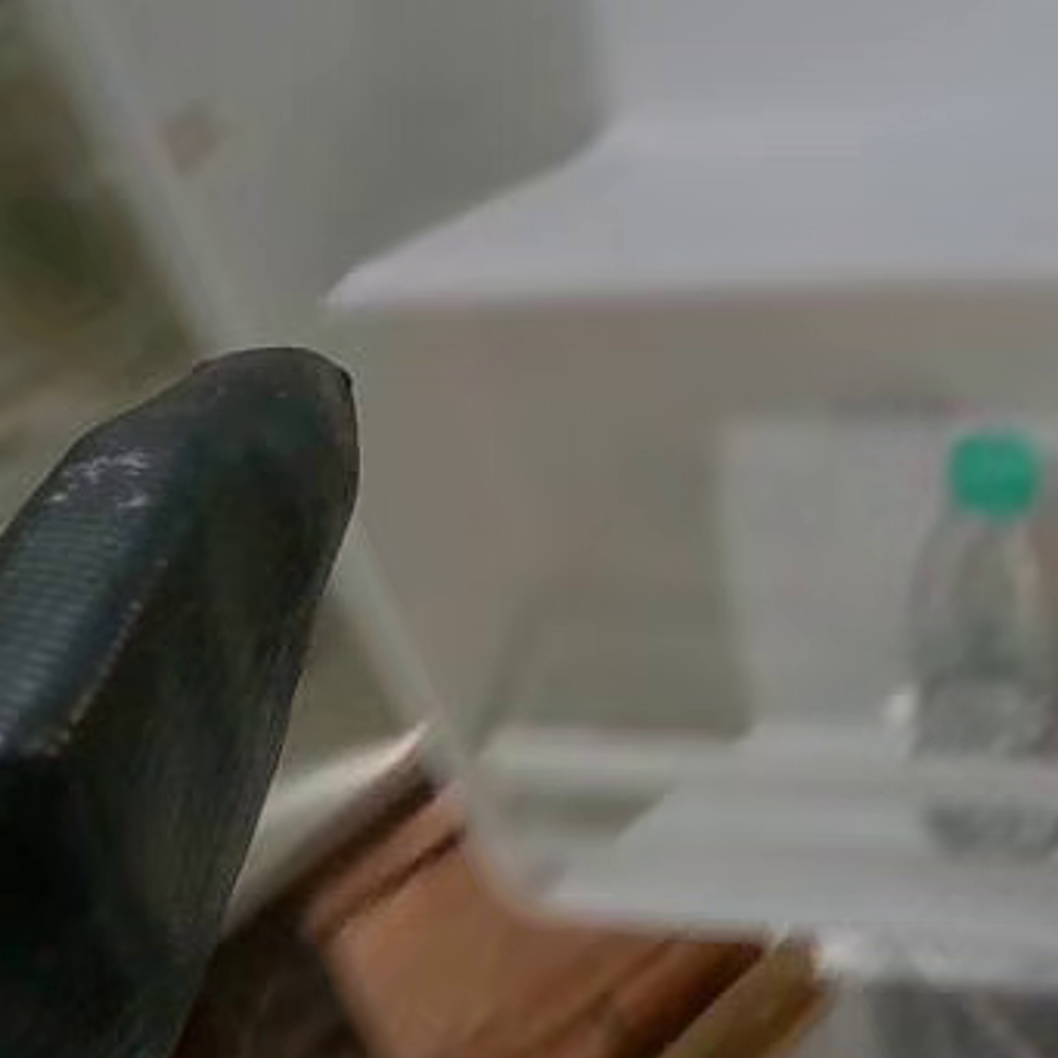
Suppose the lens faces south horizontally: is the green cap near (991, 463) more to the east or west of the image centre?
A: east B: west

B

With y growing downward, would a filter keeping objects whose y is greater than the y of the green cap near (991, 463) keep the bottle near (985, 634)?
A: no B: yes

B

